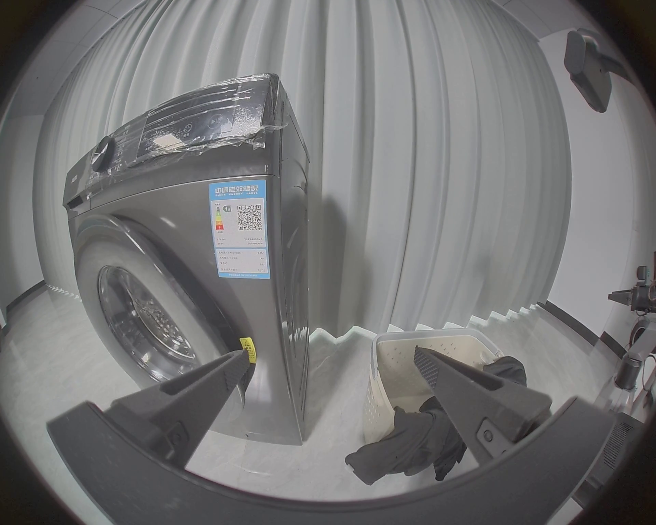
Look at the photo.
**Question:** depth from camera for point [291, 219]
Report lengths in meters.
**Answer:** 0.277 meters

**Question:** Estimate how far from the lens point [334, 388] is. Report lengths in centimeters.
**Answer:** 63.3 centimeters

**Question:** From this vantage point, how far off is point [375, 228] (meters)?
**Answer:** 0.785 meters

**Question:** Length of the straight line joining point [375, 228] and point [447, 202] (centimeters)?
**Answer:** 40.6 centimeters

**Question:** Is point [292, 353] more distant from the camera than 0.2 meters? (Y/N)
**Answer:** Y

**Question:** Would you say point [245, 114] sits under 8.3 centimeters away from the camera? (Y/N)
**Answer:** N

